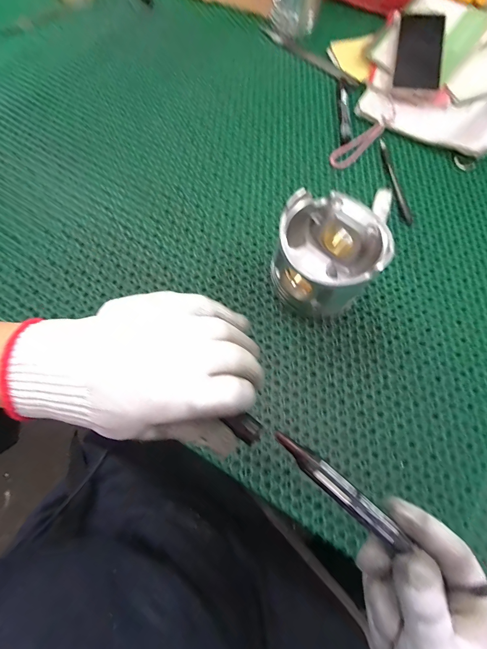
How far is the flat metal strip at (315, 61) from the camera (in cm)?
54.1
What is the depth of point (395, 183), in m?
0.441
